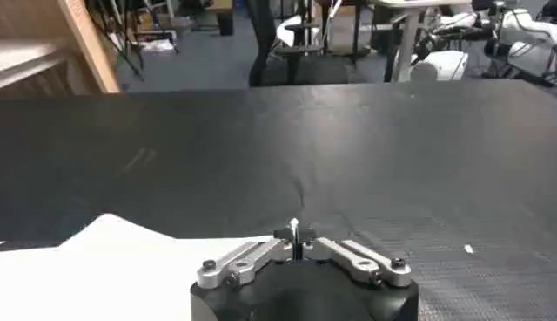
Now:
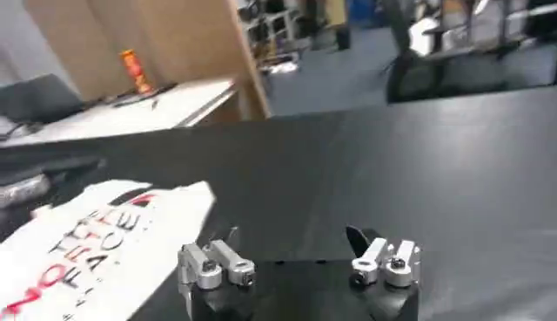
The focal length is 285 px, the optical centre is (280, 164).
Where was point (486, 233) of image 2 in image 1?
[250, 222]
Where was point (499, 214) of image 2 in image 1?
[272, 199]
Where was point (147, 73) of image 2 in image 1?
out of view
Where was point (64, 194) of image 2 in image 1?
out of view
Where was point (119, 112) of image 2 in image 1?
out of view
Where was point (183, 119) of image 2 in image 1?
out of view
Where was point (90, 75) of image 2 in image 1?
out of view
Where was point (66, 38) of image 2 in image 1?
out of view
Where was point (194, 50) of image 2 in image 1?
out of view
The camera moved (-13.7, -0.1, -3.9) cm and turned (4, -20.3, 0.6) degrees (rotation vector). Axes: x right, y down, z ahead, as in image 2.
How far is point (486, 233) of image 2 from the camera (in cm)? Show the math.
Same point in image 1: (250, 222)
Lens distortion: small
With the camera's turn undone = (250, 222) rotated by (-4, 20.3, -0.6) degrees = (354, 245)
Disparity in x = 354 - 486 = -132 px
Pixels from centre = 354 - 280 = 74 px
Depth = (focal length · move right - pixels from centre · move ahead) / disparity = (285 · (-13.7) - 74 · (-3.9)) / (-132) = (-3904.5 - (-288.6)) / (-132) = -3615.9 / (-132) = 27.4 cm
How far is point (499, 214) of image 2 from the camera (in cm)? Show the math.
Same point in image 1: (272, 199)
Lens distortion: small
With the camera's turn undone = (272, 199) rotated by (-4, 20.3, -0.6) degrees = (378, 222)
Disparity in x = 378 - 499 = -121 px
Pixels from centre = 378 - 280 = 98 px
Depth = (focal length · move right - pixels from centre · move ahead) / disparity = (285 · (-13.7) - 98 · (-3.9)) / (-121) = (-3904.5 - (-382.2)) / (-121) = -3522.3 / (-121) = 29.1 cm
